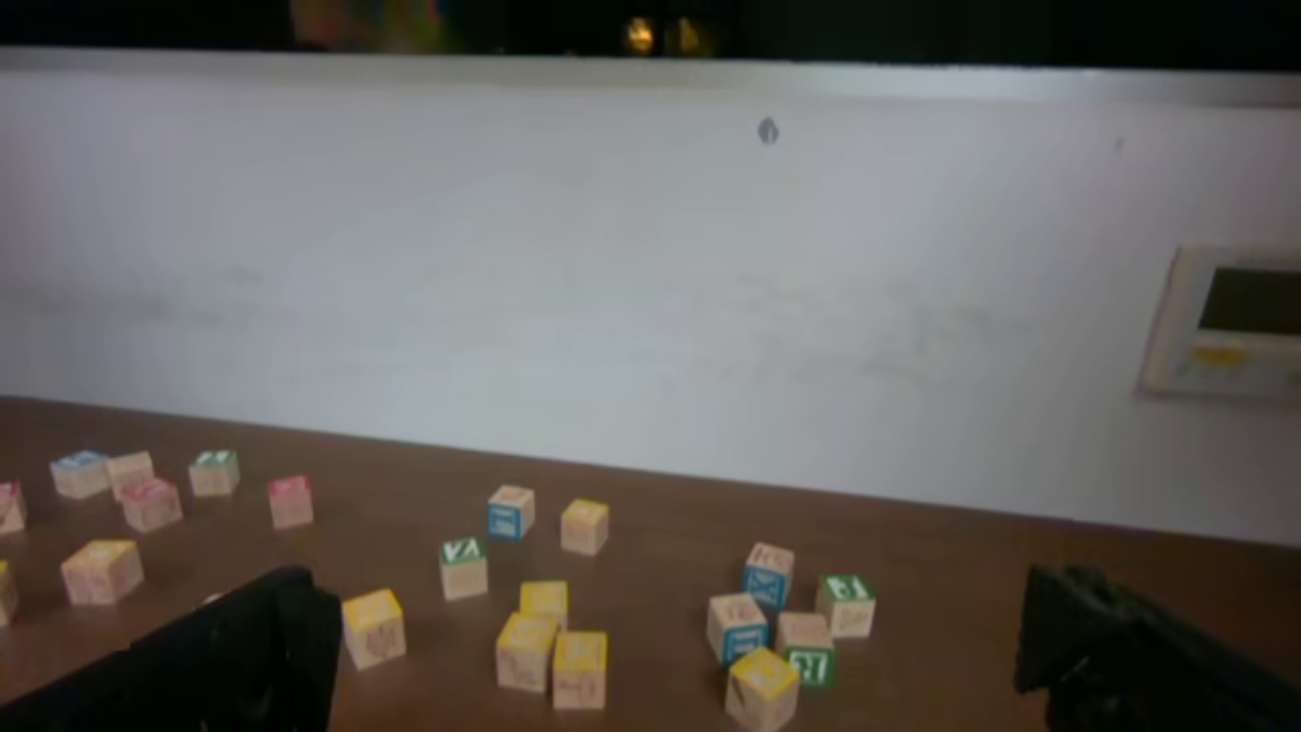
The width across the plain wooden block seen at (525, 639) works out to 33 mm.
